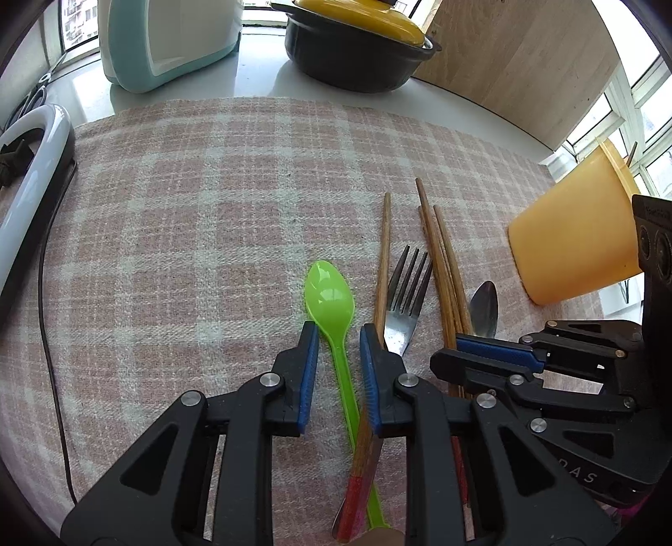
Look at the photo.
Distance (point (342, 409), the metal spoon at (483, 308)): 4.4 inches.
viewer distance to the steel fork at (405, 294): 5.9 inches.
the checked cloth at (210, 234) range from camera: 5.1 inches.
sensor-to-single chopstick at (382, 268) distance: 5.9 inches.
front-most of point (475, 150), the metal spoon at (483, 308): The metal spoon at (483, 308).
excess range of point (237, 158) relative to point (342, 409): 1.4 inches.
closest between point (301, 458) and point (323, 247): Point (301, 458).
